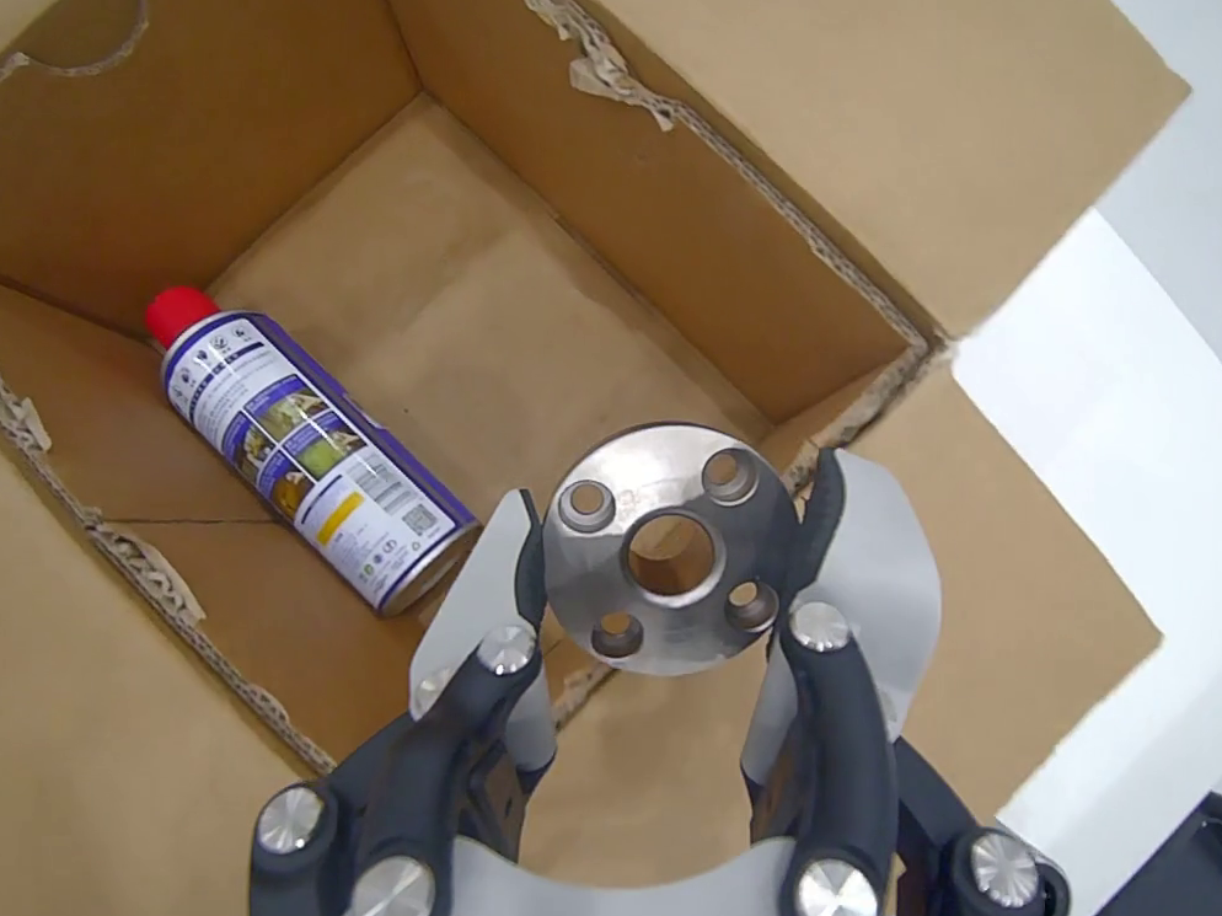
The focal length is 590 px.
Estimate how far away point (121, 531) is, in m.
0.177
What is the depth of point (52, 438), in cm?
18.5
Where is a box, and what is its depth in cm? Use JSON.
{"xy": [566, 162], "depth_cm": 27.6}
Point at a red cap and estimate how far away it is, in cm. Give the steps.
Pixel: (177, 306)
Edges: (148, 331), (202, 292)
Apparent size = sqrt((202 - 148)^2 + (331 - 292)^2) = 67 px
Real size: about 3.2 cm
Distance from the camera = focal length * real size / apparent size = 590 * 3.2 / 67 = 28.2 cm
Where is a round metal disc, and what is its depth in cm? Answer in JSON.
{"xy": [686, 478], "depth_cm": 11.3}
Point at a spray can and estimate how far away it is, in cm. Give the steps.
Pixel: (352, 492)
Edges: (252, 483), (345, 390)
Apparent size = sqrt((345 - 252)^2 + (483 - 390)^2) = 132 px
Real size: about 5.9 cm
Distance from the camera = focal length * real size / apparent size = 590 * 5.9 / 132 = 26.4 cm
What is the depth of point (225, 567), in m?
0.209
